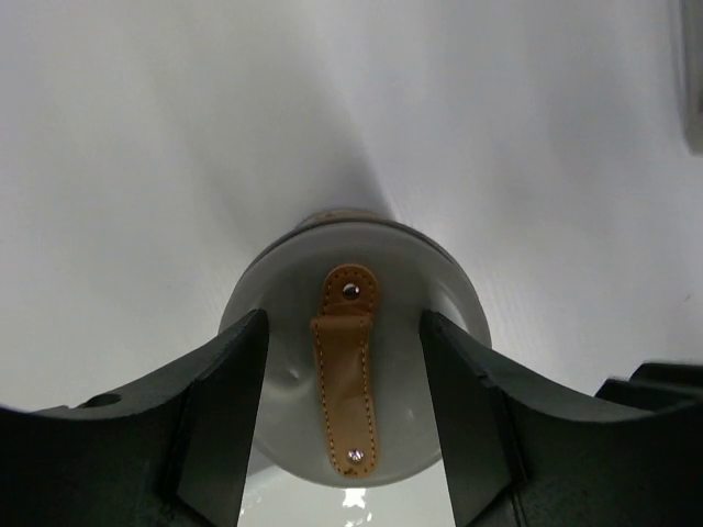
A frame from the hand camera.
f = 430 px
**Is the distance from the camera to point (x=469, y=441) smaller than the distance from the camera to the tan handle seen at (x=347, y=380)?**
yes

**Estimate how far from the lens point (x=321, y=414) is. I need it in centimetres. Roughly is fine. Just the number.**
16

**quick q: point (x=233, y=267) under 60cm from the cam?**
yes

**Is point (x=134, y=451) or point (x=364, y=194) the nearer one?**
point (x=134, y=451)

